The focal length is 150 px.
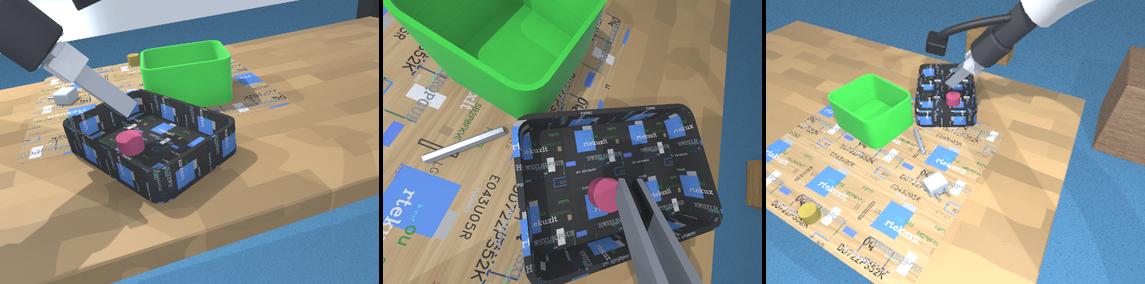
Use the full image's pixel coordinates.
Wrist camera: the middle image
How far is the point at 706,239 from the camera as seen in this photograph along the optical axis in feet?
0.654

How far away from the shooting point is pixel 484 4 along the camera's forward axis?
0.167m

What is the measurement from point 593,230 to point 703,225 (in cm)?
11.5

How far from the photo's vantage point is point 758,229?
118.9 centimetres

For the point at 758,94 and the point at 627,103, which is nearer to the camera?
the point at 627,103

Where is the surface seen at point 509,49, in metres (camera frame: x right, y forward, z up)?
(-0.077, 0.185, 0.114)

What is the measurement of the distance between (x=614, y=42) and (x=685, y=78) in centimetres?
13.2

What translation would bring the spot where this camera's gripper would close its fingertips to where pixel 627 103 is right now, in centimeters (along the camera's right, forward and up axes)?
(3.1, 8.7, 9.3)

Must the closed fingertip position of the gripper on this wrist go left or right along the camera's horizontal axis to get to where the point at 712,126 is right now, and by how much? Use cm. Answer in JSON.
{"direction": "right", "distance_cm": 17.7}

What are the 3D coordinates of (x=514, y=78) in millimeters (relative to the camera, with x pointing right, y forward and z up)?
(-70, 180, 77)

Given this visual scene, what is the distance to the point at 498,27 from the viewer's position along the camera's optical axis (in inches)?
7.38

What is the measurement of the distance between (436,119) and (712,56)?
0.432 m

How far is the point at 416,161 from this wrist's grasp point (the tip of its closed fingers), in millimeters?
198

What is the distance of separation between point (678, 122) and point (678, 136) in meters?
0.018

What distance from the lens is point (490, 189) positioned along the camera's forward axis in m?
0.154

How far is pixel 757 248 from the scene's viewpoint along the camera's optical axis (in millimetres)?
1152

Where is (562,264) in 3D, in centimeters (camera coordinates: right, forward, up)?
(-0.8, 13.0, -10.6)

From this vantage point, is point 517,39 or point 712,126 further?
point 712,126

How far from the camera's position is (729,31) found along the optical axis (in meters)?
1.610

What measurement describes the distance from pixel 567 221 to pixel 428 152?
0.157 metres

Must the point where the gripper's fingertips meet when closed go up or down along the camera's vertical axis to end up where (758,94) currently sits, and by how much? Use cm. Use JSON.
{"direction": "up", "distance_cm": 51.9}

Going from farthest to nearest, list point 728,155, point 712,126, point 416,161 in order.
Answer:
point 728,155 → point 712,126 → point 416,161

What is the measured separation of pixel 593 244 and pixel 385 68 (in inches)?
10.97

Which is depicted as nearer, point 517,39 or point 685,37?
point 517,39

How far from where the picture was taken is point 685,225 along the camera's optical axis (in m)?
0.162

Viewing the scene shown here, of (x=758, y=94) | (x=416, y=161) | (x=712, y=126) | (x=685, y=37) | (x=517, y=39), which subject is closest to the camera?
(x=416, y=161)

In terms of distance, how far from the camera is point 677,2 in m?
0.282
